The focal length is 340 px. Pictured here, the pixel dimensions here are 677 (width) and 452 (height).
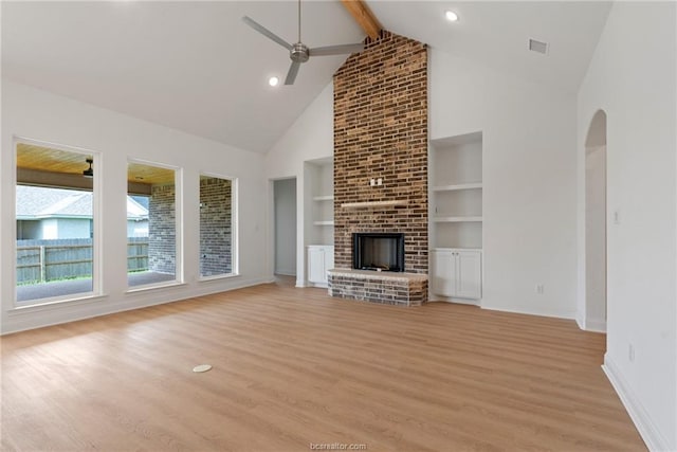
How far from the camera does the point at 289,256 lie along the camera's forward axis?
8984 mm

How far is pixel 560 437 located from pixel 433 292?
3.60m

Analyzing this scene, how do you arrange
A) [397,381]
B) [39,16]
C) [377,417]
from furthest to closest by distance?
1. [39,16]
2. [397,381]
3. [377,417]

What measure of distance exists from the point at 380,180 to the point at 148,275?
4.19m

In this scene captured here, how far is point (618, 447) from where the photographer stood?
180 cm

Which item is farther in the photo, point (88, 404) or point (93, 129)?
point (93, 129)

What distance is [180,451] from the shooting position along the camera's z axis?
70.3 inches

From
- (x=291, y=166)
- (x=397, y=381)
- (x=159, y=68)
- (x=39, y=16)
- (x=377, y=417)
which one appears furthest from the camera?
(x=291, y=166)

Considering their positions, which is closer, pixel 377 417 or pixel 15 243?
pixel 377 417

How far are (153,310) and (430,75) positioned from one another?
18.3 feet

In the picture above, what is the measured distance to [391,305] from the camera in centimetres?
519

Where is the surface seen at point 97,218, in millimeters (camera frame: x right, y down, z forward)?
(-3357, -103, 4727)

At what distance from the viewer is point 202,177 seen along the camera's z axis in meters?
6.36

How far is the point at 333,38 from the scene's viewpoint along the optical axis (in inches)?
220

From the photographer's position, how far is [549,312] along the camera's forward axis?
4445 mm

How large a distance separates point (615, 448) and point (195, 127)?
6360 millimetres

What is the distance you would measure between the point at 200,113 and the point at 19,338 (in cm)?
383

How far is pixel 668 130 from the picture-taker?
1675 mm

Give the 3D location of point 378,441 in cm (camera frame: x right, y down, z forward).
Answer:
(22, 118, 185)

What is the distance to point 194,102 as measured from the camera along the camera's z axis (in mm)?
5363

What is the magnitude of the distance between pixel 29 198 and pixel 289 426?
14.6 feet

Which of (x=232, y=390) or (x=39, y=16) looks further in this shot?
(x=39, y=16)

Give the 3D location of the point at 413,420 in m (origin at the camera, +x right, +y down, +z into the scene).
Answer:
(0.45, 1.18, 2.06)
